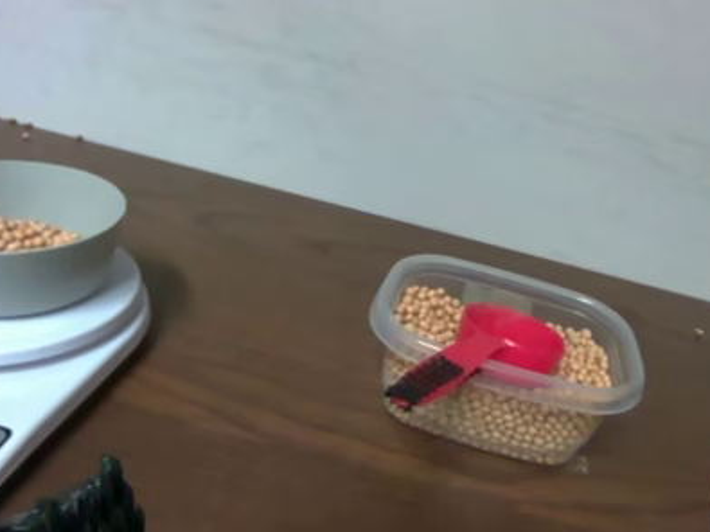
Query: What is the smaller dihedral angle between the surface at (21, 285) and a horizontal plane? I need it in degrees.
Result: About 78 deg
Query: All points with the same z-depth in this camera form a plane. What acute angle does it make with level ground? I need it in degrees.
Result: About 62 deg
